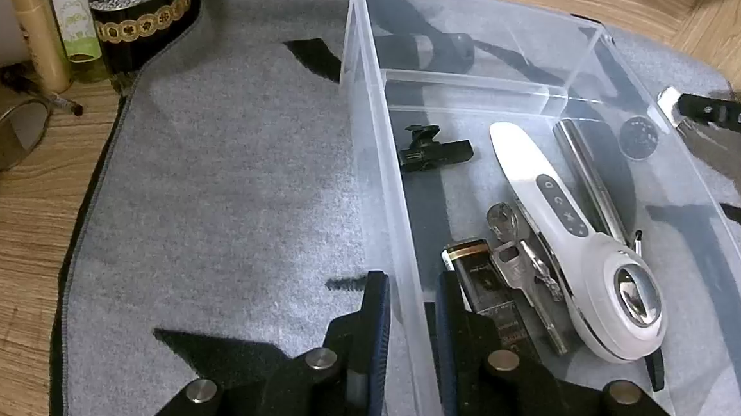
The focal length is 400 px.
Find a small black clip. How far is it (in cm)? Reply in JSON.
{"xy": [424, 154], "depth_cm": 20.3}
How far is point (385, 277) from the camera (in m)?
0.11
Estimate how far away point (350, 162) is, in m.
0.21
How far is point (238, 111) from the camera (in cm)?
20.9
